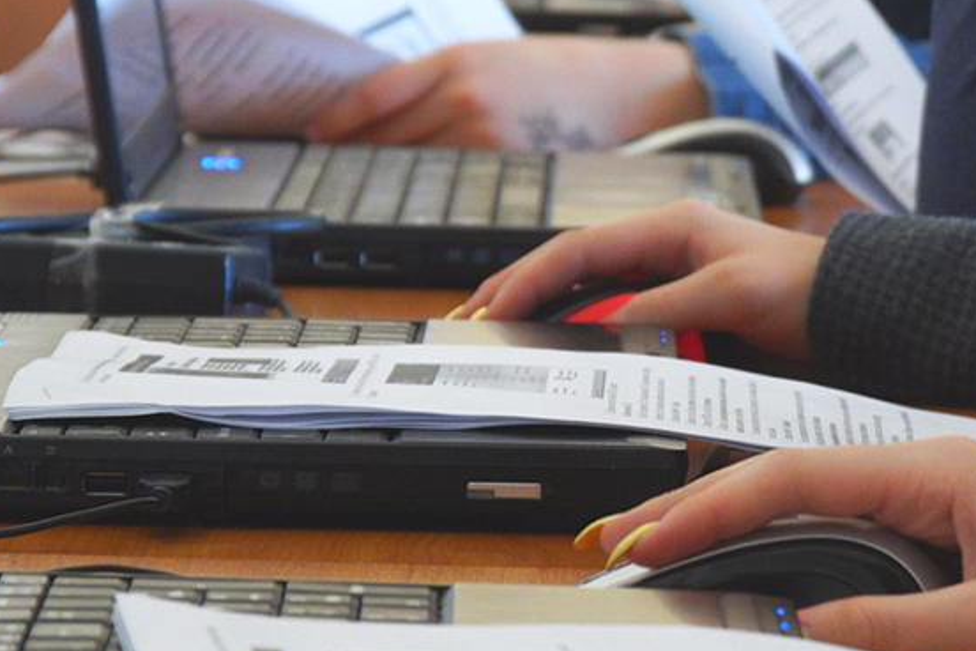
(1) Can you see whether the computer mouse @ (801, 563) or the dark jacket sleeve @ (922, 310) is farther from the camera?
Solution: the dark jacket sleeve
